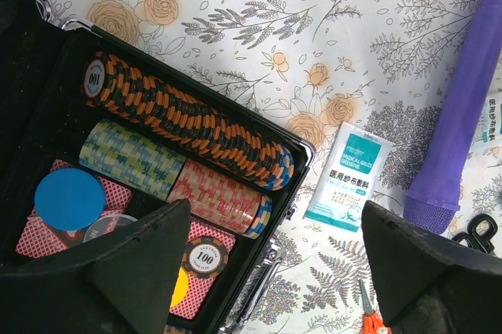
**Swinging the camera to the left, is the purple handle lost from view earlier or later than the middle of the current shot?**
earlier

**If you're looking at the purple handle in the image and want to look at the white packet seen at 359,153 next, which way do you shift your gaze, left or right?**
left

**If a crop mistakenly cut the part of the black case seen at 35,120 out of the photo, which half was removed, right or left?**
left

